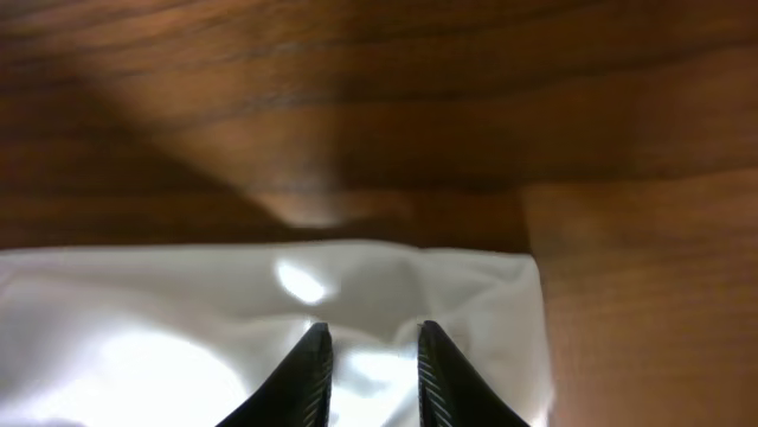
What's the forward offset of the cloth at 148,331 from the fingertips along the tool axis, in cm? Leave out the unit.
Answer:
2.6
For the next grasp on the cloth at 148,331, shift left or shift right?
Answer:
left
